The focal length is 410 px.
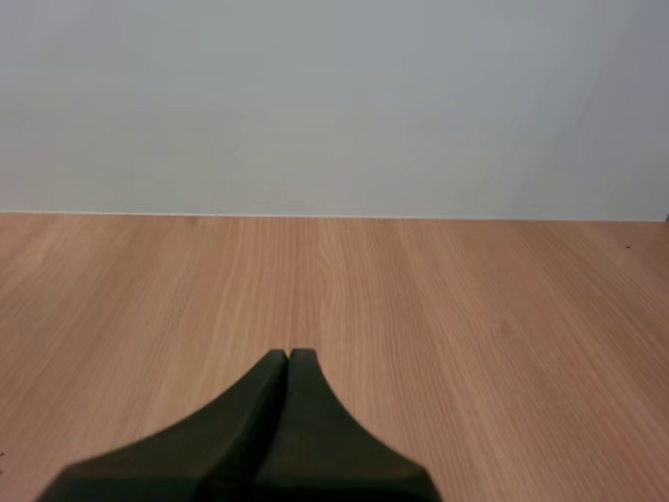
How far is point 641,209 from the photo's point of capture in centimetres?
45.6

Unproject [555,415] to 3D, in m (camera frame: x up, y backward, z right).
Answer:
(-0.100, -0.250, 0.136)

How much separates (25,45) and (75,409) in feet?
0.963

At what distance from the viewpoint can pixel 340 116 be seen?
37.4cm

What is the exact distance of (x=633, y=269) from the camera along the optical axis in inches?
15.15

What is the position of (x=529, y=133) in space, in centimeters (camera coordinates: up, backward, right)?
(11.9, -39.4, 18.8)

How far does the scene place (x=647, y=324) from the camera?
1.058 feet

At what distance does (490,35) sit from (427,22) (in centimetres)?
5.7

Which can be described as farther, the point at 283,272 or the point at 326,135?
the point at 326,135

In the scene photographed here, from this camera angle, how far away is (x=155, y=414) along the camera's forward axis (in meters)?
0.238

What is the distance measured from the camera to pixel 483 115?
0.381m

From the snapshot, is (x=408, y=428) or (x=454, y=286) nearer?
(x=408, y=428)

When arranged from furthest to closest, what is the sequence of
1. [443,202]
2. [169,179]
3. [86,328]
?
[443,202], [169,179], [86,328]

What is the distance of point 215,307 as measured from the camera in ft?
1.034

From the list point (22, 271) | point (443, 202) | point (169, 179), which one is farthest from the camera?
point (443, 202)

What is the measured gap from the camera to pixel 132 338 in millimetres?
286

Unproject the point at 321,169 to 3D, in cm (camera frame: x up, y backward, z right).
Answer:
(8.5, -40.4, -1.6)

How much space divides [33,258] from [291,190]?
239mm

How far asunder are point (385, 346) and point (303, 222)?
183 mm

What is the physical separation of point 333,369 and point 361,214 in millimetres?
207

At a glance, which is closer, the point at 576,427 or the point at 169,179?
the point at 576,427

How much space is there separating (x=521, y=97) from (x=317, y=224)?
0.751 ft

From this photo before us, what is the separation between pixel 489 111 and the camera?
379mm
